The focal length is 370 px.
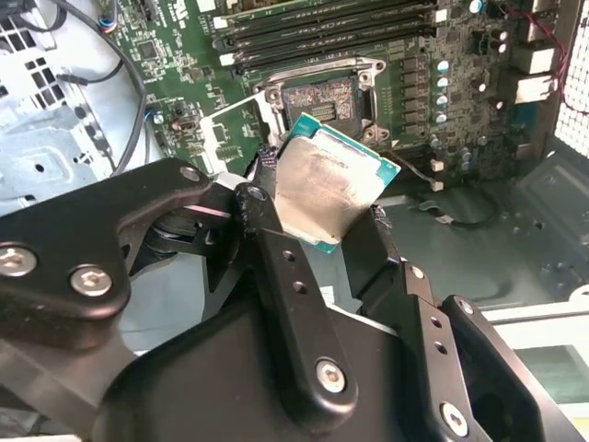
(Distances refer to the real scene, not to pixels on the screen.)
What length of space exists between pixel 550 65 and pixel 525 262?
0.442ft

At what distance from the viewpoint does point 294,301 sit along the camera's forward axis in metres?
0.074

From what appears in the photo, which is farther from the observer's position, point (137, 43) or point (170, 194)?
point (137, 43)

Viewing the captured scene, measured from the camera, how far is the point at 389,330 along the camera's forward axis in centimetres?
9.3

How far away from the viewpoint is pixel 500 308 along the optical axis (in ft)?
0.726

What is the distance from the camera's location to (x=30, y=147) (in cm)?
22.9

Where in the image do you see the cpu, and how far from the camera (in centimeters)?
[331, 190], 14.4 centimeters

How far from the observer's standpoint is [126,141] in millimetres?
328

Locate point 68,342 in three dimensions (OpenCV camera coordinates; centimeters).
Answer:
(-3.6, 2.0, 5.7)

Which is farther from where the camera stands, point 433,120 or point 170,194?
point 433,120

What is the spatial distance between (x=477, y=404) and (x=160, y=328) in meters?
0.224

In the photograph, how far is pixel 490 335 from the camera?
0.333 ft

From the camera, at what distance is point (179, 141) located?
0.312 m

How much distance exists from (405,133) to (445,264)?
113 mm

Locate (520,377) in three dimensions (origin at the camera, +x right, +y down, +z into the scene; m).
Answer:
(0.056, 0.039, 0.089)

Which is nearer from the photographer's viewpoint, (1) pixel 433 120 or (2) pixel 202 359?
(2) pixel 202 359

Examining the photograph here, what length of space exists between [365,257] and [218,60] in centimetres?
20.9

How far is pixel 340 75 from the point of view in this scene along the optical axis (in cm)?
27.6
